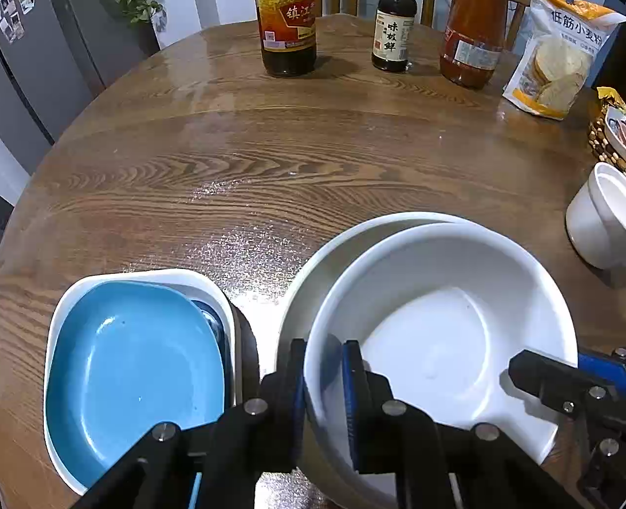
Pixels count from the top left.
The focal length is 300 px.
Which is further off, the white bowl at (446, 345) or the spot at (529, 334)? I think the white bowl at (446, 345).
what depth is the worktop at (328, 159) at The camera is 239mm from the worktop at (328, 159).
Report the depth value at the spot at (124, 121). 299mm.
